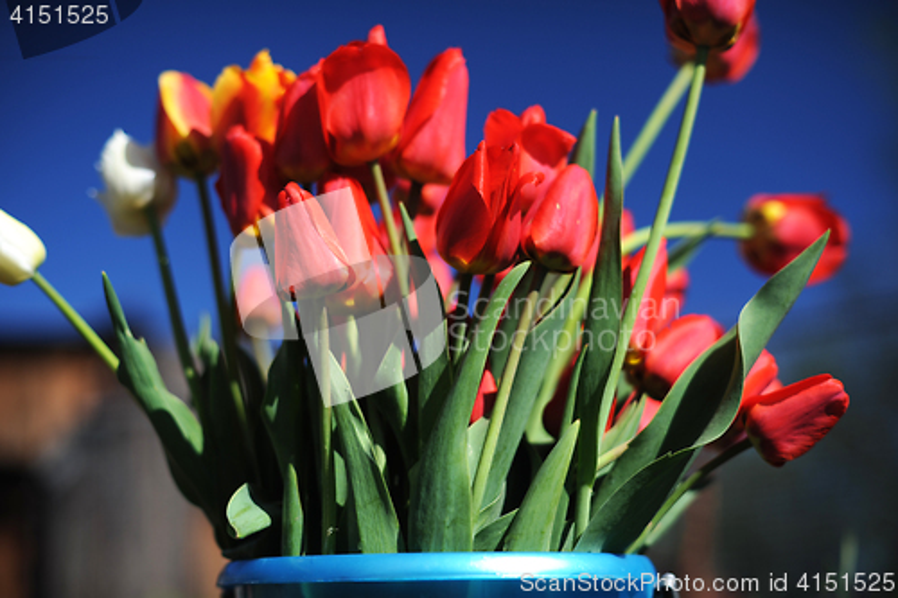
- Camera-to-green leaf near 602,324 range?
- About 23.2 inches
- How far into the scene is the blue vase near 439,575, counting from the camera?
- About 20.0 inches
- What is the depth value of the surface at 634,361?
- About 24.7 inches
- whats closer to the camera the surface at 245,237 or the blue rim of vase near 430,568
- The blue rim of vase near 430,568
